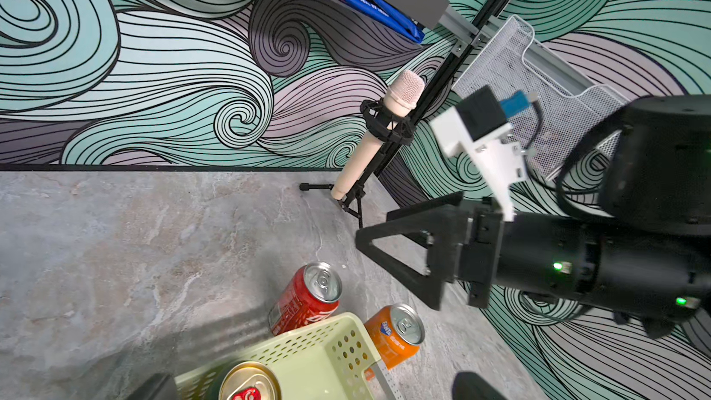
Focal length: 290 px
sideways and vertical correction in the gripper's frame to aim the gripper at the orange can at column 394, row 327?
Move the gripper 10.0cm right and 17.9cm down.
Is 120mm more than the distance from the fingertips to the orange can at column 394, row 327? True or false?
False
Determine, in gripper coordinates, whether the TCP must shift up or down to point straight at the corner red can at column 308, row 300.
Move the gripper down.
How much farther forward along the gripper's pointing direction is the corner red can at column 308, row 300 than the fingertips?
That'd be 19.8cm.
